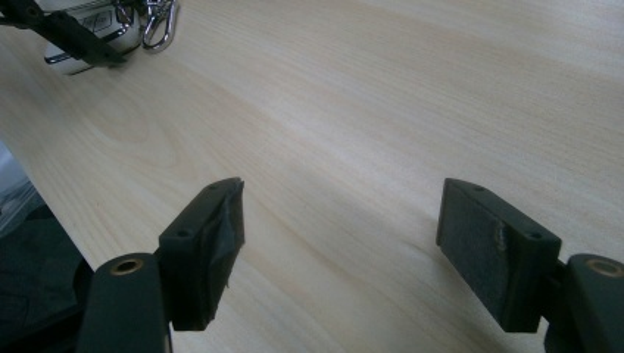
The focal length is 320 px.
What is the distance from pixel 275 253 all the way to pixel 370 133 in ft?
0.221

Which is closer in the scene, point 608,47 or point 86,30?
point 608,47

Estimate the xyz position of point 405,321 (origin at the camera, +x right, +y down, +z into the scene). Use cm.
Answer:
(3.4, 5.2, 11.4)

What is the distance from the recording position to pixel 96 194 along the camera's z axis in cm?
17.8

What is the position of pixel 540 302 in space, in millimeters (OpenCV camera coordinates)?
(48, 26, 66)

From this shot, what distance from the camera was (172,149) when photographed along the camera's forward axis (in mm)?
173

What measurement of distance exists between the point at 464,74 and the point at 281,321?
5.14 inches

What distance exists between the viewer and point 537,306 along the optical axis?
6.7 centimetres

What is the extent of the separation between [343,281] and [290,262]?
2.3 cm

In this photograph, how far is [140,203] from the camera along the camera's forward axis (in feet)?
0.546

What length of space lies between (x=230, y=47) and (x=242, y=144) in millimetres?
68

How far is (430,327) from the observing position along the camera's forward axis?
4.38 inches

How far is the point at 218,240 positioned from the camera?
0.257 feet

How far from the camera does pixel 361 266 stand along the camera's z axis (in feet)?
0.409

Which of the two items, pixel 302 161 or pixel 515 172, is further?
pixel 302 161

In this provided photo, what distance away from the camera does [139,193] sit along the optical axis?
16.9 centimetres

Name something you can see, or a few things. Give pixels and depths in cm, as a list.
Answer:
- fob [99, 21]: 20.9 cm
